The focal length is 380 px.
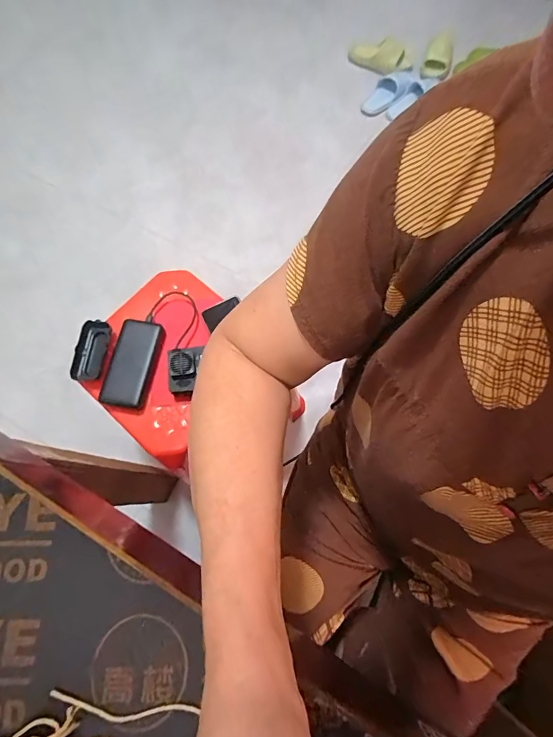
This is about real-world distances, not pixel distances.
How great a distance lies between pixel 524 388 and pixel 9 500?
0.349m

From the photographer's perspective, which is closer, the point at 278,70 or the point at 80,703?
the point at 80,703

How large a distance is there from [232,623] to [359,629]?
18.81 inches

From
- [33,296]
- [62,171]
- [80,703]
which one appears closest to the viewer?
[80,703]

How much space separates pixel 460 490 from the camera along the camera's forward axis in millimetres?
256

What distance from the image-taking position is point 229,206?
4.756 feet

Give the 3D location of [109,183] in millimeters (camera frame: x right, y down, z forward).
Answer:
(-593, -655, 1365)

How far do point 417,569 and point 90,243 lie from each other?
50.44 inches

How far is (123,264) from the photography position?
4.098 feet

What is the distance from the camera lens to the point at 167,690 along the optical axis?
0.247m

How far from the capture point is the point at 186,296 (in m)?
0.718

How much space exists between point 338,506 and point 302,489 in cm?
4.8

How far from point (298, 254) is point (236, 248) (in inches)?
42.79

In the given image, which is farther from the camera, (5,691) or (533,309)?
(5,691)

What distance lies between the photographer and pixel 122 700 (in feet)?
0.809

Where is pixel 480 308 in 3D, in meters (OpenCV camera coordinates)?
(0.106, -0.031, 0.200)

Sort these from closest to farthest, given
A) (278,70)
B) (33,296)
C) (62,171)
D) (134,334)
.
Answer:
(134,334), (33,296), (62,171), (278,70)

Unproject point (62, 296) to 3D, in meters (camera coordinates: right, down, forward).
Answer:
(-0.655, -0.222, 1.178)

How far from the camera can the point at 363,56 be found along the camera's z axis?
1.528 metres

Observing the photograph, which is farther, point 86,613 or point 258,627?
point 86,613

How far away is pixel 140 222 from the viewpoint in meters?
1.324

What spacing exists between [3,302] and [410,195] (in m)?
1.279

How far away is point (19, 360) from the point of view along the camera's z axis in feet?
3.571
